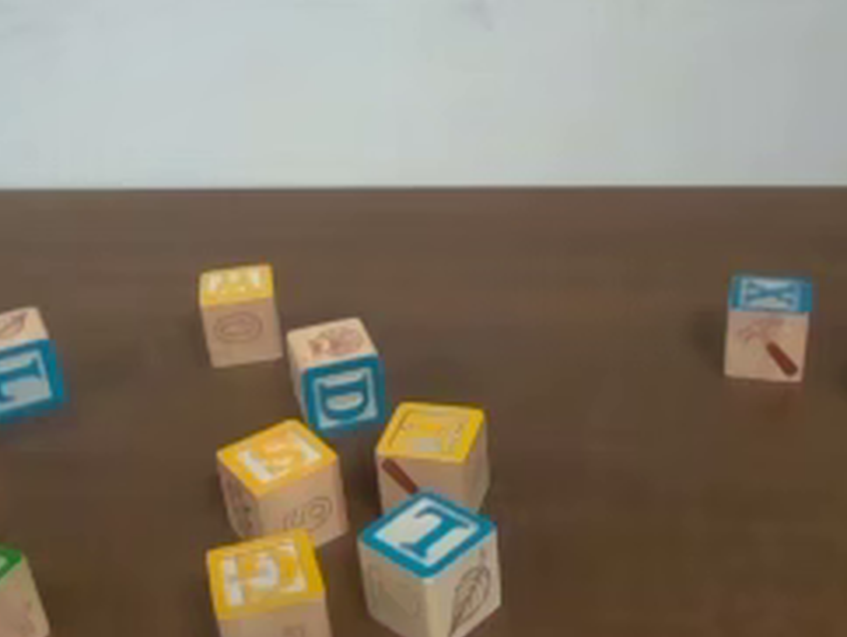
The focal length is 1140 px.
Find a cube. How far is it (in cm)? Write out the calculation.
Location: (271, 600)
Edges: (217, 624), (323, 601)
Size in pixels = √((323 − 217)² + (624 − 601)²) = 108 px
True size ≈ 2.9 cm
Depth = focal length × true size / size in pixels = 1140 × 2.9 / 108 = 30.6 cm
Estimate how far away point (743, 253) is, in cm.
54.8
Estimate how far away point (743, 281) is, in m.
0.454
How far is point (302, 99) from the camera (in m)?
0.622
